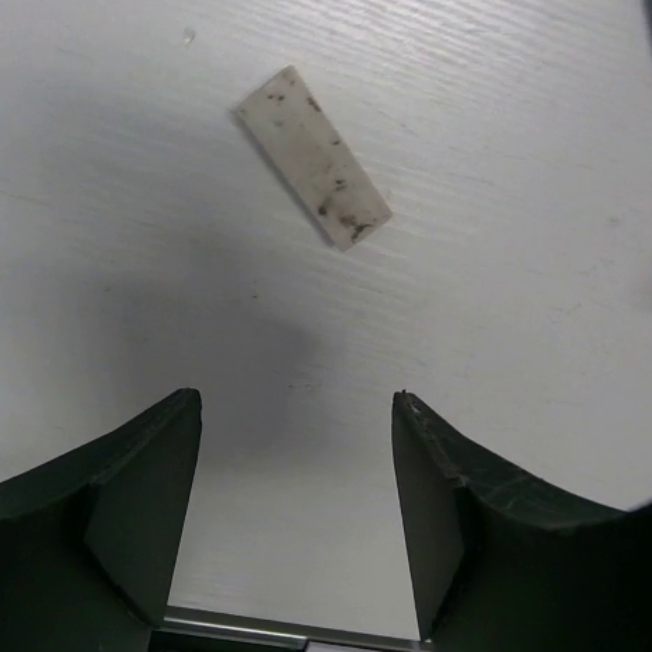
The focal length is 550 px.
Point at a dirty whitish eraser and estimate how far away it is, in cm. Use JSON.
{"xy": [285, 118], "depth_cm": 15.8}
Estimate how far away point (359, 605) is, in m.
0.272
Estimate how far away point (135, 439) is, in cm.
10.4
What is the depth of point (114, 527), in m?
0.088
